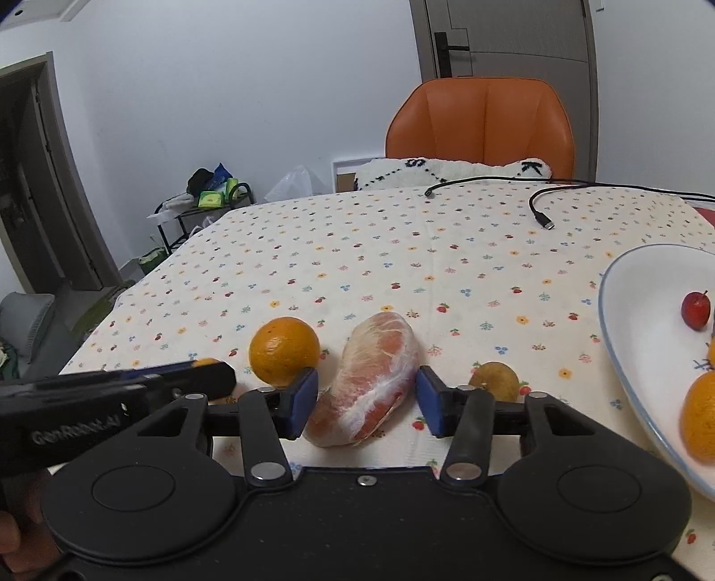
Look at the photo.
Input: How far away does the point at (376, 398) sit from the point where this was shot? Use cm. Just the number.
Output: 12.6
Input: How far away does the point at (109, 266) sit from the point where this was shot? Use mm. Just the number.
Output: 2033
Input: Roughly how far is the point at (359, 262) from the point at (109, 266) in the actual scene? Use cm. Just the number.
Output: 267.5
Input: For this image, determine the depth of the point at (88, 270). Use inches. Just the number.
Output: 79.8
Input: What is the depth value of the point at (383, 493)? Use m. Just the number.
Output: 0.052
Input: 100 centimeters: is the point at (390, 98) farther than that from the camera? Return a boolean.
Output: True
